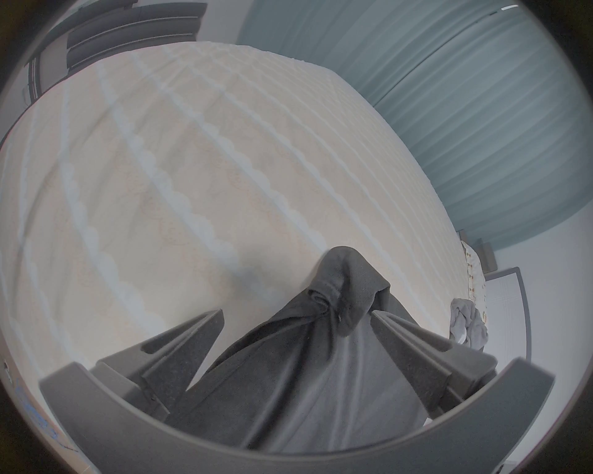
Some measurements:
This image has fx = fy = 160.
**Range to the spot at (x=176, y=302)? Reply in plain English.**
The distance from the camera to the spot at (x=176, y=302) is 9.0 cm.

**Range to the spot at (x=238, y=294)? Reply in plain English.**
The distance from the camera to the spot at (x=238, y=294) is 11.3 cm.

**Range to the spot at (x=253, y=379)? Reply in plain English.**
The distance from the camera to the spot at (x=253, y=379) is 9.1 cm.

**Range to the spot at (x=225, y=308)? Reply in plain English.**
The distance from the camera to the spot at (x=225, y=308) is 10.5 cm.

**Range to the spot at (x=271, y=98)? Reply in plain English.**
The distance from the camera to the spot at (x=271, y=98) is 22.2 cm.

**Range to the spot at (x=414, y=171)? Reply in plain English.**
The distance from the camera to the spot at (x=414, y=171) is 59.0 cm.

**what's the real distance the spot at (x=176, y=302) to the spot at (x=238, y=294)
Reply in plain English.**
The distance of the spot at (x=176, y=302) from the spot at (x=238, y=294) is about 4.6 cm.

**Guess how far the spot at (x=416, y=196) is from the lens. Reply in plain English.**
Looking through the camera, the spot at (x=416, y=196) is about 44.5 cm away.

